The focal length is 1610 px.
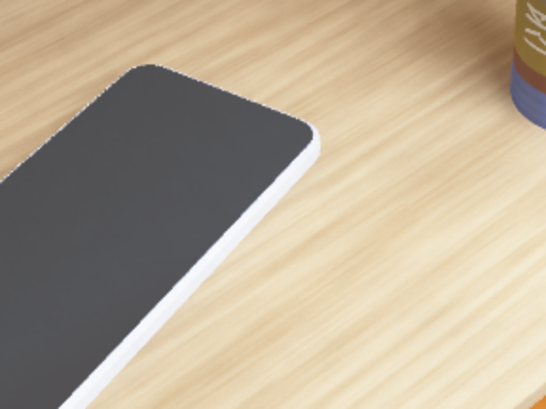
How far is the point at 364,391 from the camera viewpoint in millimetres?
456

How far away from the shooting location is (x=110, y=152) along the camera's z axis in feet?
1.716

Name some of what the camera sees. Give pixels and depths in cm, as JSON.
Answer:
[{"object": "phone", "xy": [67, 266], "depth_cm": 48.6}]

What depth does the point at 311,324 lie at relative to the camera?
47.5cm

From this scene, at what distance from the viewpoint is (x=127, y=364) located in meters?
0.467

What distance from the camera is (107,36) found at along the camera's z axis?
582 millimetres
